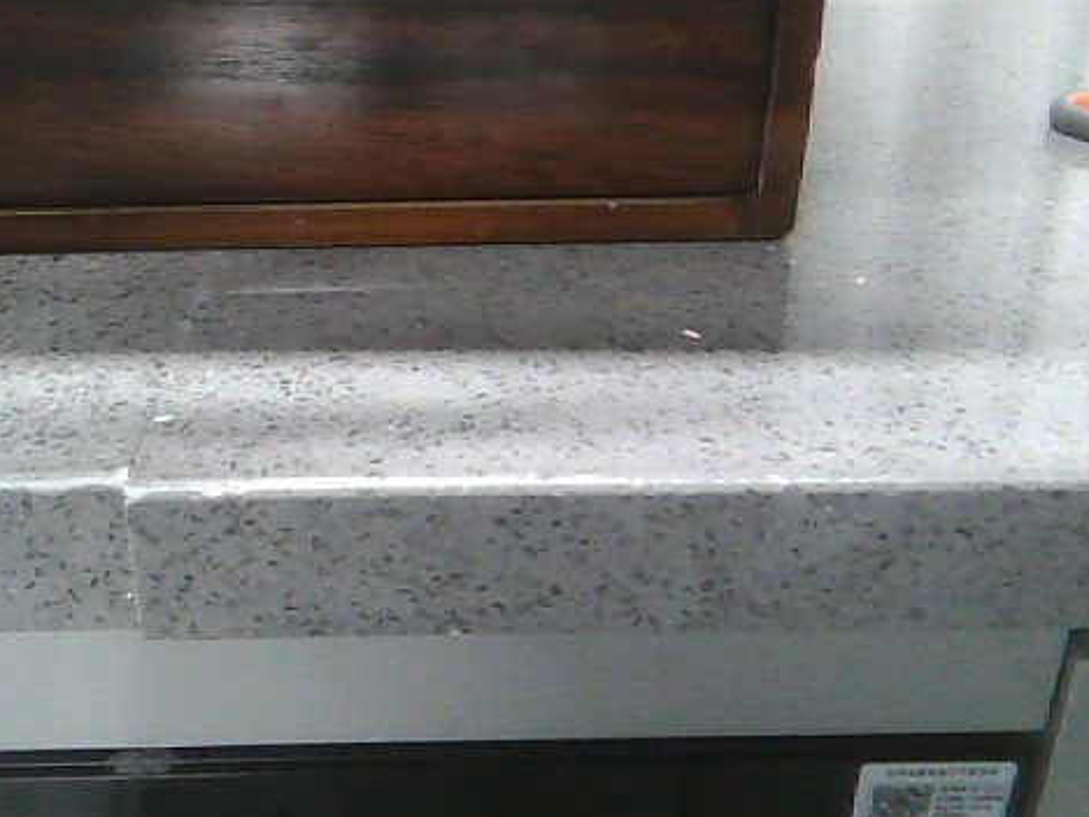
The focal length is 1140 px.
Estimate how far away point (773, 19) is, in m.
0.325
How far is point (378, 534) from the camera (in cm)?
24.1
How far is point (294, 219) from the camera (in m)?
0.345
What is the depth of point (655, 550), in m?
0.243
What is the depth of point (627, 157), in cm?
33.7
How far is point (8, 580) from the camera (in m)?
0.249
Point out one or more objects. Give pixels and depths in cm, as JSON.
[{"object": "lower wooden drawer", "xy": [531, 47], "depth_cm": 32.5}]
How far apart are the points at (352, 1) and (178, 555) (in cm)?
16.0
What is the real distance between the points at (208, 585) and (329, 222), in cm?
13.1
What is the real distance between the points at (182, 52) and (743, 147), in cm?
16.5
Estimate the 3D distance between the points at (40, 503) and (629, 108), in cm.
19.2
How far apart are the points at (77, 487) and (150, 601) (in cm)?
3.0
